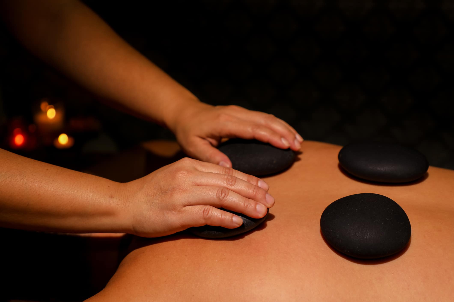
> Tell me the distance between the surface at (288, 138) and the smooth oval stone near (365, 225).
around 183 millimetres
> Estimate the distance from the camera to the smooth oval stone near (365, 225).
around 414 millimetres
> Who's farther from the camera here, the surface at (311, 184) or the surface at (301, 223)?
the surface at (311, 184)
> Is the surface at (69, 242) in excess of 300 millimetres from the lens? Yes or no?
yes
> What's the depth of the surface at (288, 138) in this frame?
around 564 millimetres
